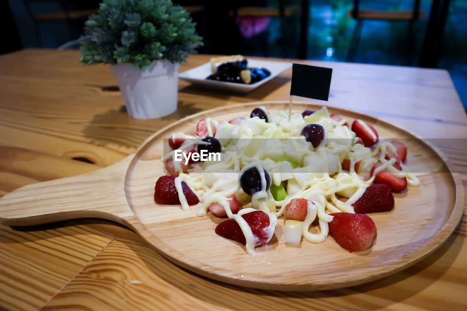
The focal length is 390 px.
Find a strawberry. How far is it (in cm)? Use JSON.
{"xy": [253, 224], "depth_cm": 28.0}
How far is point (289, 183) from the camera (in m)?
0.324
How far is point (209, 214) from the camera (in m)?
0.311
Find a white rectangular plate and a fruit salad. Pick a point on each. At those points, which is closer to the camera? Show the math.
White rectangular plate: pixel (230, 86), depth ≈ 53.2 cm
Fruit salad: pixel (286, 177), depth ≈ 31.8 cm
Comparison: 31.8 < 53.2
Answer: fruit salad
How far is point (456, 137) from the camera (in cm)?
41.4
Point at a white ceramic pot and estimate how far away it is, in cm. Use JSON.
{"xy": [148, 88], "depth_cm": 46.2}
